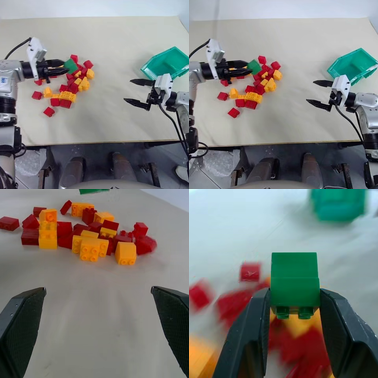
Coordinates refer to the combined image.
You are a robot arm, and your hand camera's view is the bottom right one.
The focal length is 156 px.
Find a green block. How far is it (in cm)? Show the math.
Pixel: (295, 285)
Opposite edges: (270, 285), (319, 285)
Size in the image = 319 - 270 = 49 px
Actual size ~ 3.1 cm
Distance = focal length * actual size / size in the image = 156 * 3.1 / 49 = 9.9 cm
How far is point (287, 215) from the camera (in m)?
0.44
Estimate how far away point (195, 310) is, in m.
0.22
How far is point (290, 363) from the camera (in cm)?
14.7
